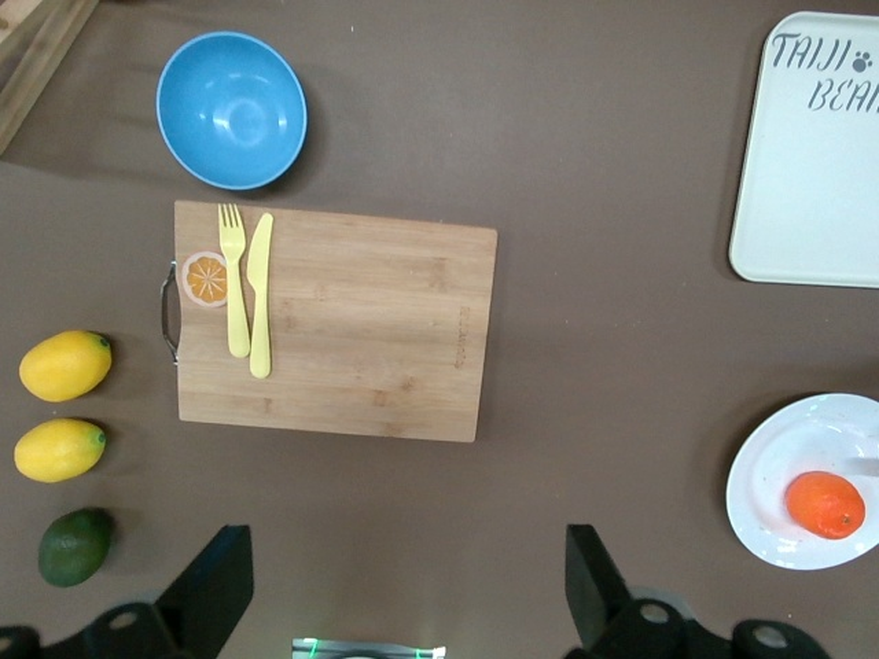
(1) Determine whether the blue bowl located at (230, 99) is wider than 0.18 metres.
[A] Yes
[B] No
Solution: [B]
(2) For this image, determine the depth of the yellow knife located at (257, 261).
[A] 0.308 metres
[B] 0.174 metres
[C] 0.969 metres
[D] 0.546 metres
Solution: [D]
